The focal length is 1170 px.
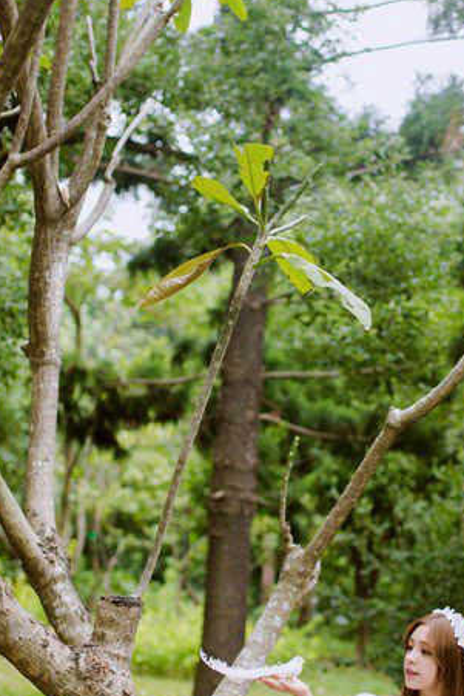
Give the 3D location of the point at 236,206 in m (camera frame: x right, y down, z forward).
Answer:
(0.01, -0.25, 2.11)

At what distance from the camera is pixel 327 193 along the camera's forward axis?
307 inches

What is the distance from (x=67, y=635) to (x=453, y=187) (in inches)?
269

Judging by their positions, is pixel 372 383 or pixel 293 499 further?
pixel 293 499

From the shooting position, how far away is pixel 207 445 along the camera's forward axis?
10.7 metres

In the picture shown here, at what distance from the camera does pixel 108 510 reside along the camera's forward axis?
15.6 meters

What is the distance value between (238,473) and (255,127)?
2403 millimetres

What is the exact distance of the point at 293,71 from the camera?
7.54 m

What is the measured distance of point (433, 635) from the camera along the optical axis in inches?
106

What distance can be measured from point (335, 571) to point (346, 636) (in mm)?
1372

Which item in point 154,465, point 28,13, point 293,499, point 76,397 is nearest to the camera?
point 28,13

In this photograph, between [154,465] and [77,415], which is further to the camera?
[154,465]

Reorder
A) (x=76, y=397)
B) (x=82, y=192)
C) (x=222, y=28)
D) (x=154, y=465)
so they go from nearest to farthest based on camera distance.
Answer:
1. (x=82, y=192)
2. (x=222, y=28)
3. (x=76, y=397)
4. (x=154, y=465)

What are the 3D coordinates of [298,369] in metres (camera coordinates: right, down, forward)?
(0.54, 0.18, 9.54)

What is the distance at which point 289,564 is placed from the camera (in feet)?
8.39

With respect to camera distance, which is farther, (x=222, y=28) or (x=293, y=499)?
(x=293, y=499)

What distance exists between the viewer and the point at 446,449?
9617 millimetres

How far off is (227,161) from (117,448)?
9.76 feet

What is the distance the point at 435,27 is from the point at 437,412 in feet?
12.9

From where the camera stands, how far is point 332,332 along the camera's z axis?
314 inches

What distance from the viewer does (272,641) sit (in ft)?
8.20

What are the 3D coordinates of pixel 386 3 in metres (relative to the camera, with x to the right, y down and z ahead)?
(1.01, -2.23, 7.84)

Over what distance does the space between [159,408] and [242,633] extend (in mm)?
2077
